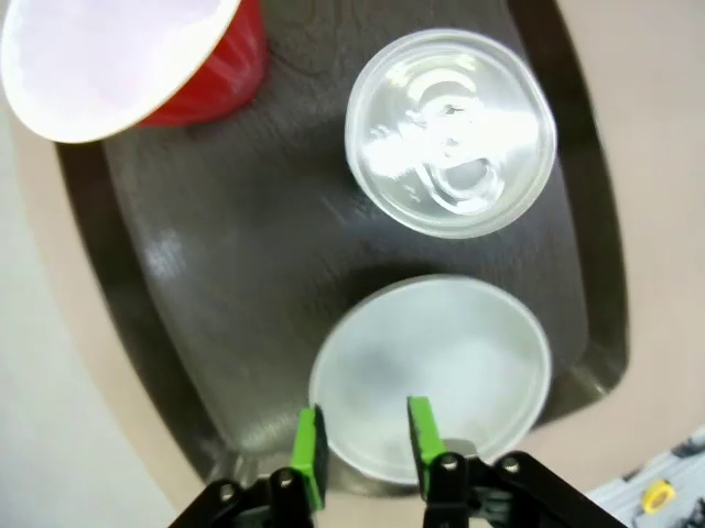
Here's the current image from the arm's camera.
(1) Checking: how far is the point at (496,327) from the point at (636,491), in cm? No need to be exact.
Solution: 61 cm
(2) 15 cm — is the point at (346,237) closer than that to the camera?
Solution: no
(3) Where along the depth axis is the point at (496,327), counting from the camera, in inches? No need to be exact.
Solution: 7 in
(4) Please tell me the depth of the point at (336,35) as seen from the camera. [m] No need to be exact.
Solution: 0.19 m
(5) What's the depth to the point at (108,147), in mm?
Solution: 193 mm
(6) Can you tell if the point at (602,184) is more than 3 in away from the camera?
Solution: yes
